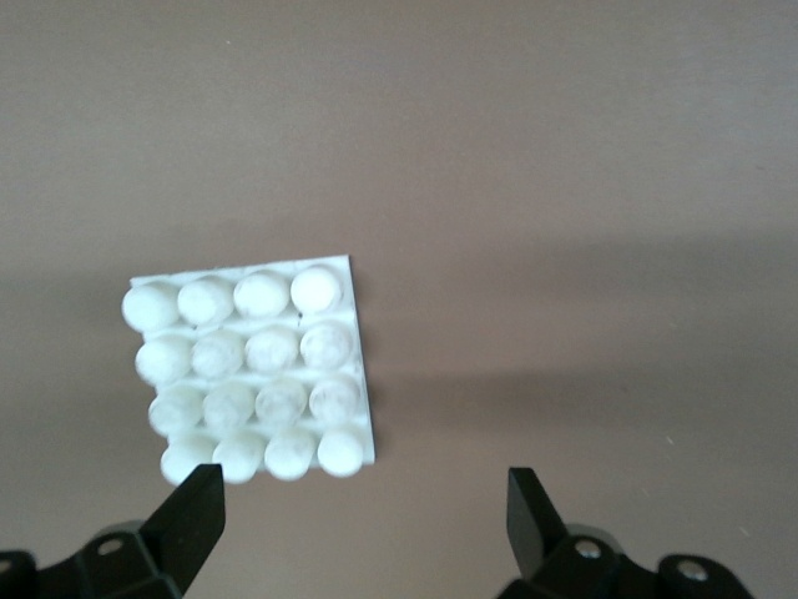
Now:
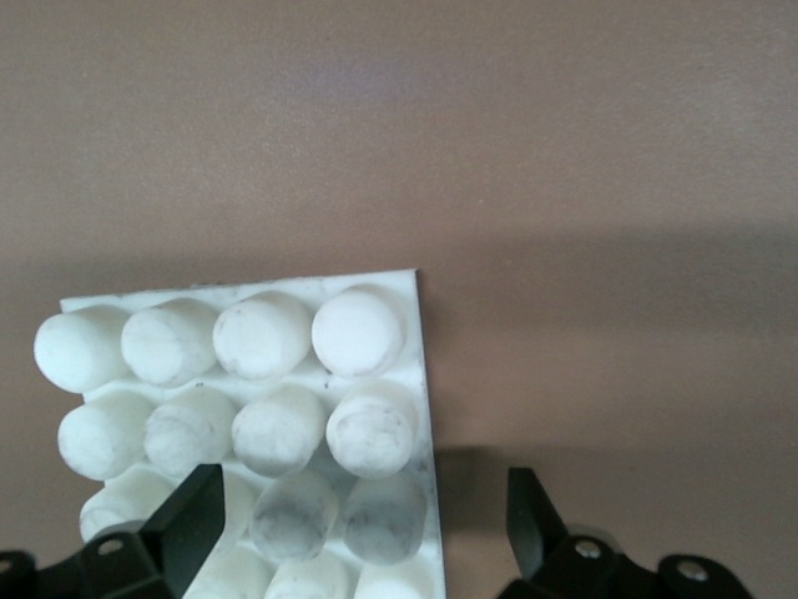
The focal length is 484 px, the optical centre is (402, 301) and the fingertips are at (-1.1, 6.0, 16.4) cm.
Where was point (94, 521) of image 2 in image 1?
[159, 411]
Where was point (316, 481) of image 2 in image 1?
[294, 380]
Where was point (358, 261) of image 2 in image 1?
[315, 251]
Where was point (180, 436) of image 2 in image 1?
[214, 354]
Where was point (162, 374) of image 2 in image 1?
[204, 318]
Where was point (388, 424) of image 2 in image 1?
[334, 341]
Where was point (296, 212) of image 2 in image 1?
[277, 223]
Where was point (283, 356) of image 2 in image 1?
[275, 304]
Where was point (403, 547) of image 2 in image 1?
[345, 409]
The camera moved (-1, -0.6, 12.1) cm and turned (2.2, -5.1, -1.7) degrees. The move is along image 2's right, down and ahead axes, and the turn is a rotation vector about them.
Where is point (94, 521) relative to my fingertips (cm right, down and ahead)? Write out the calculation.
Same point in image 1: (159, 411)
Lens distortion: small
Without the rotation = (159, 411) rotated by (-2.2, 5.1, 1.7) degrees = (206, 420)
Disparity in x = 206 - 94 = 112 px
Pixels from centre = 206 - 402 = -196 px
Depth = (focal length * move right - pixels from centre * move ahead) / disparity = (484 * (-1) - (-196) * 12.1) / 112 = (-484 - (-2371.6)) / 112 = 1887.6 / 112 = 16.9 cm
Right of the camera: about -10.9 cm
Down from the camera: about 7.8 cm
Offset = (right, down, depth) - fingertips = (-10.9, 7.8, 16.9) - (-1.1, 6.0, 16.4) = (-9.8, 1.8, 0.5) cm
If I closed now, would that point be between the fingertips? no
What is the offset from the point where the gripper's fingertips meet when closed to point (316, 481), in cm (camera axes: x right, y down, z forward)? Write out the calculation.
Same point in image 1: (294, 380)
Lens distortion: small
Without the rotation = (294, 380) rotated by (-2.2, 5.1, 1.7) degrees = (335, 395)
Disparity in y = 395 - 481 = -86 px
Pixels from centre = 395 - 301 = 94 px
Depth = (focal length * move down - pixels from centre * move ahead) / disparity = (484 * (-0.6) - 94 * 12.1) / (-86) = (-290.4 - 1137.4) / (-86) = -1427.8 / (-86) = 16.6 cm
Right of the camera = (x - centre x) * depth / focal length = (316 - 402) * 16.6 / 484 = -2.9 cm
Down from the camera = (y - centre y) * depth / focal length = (481 - 301) * 16.6 / 484 = 6.2 cm
Offset = (right, down, depth) - fingertips = (-2.9, 6.2, 16.6) - (-1.1, 6.0, 16.4) = (-1.8, 0.2, 0.2) cm
If I closed now, would that point be between the fingertips? yes
